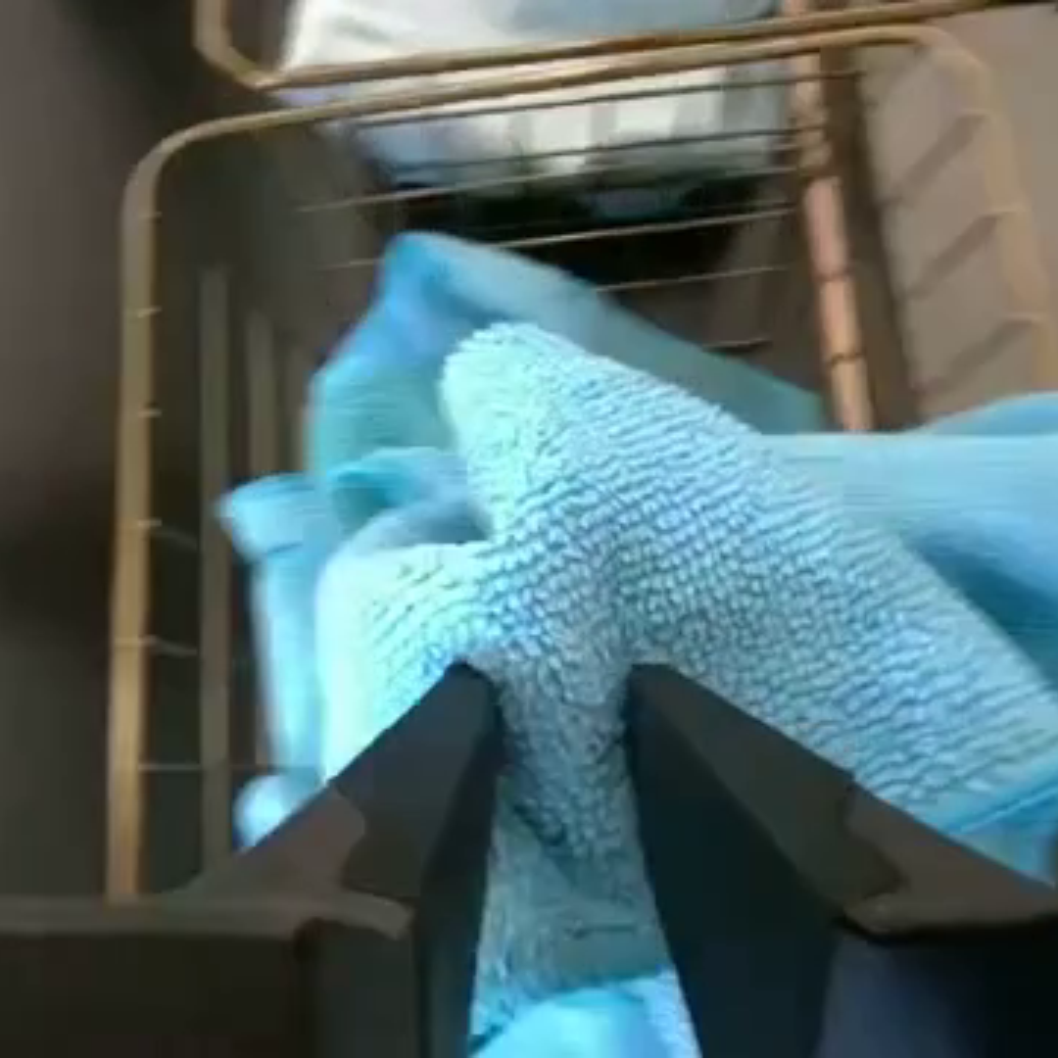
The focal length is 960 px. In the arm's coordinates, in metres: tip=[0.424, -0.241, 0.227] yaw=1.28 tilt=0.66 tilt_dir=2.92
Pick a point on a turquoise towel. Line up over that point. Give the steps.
Turquoise towel: at (762, 559)
Going straight down, the gripper lands at: (563, 703)
Gap right in the picture ≈ 0.025 m
Gap up in the picture ≈ 0.017 m
Picture right, in the arm's axes = (cos(yaw), sin(yaw)) = (cos(1.28), sin(1.28)) = (0.287, 0.958)
Picture up, in the arm's axes = (-sin(yaw), cos(yaw)) = (-0.958, 0.287)
Move = gap right × picture right + gap up × picture up = 0.025 × (0.287, 0.958) + 0.017 × (-0.958, 0.287) = (-0.009, 0.029) m
New position = tip + move = (0.424, -0.241) + (-0.009, 0.029) = (0.415, -0.212) m
Distance to move = √((-0.009)² + 0.029²) = 0.030 m
Already lined up (within 0.02 m)? 0.030 ≥ 0.02, so no
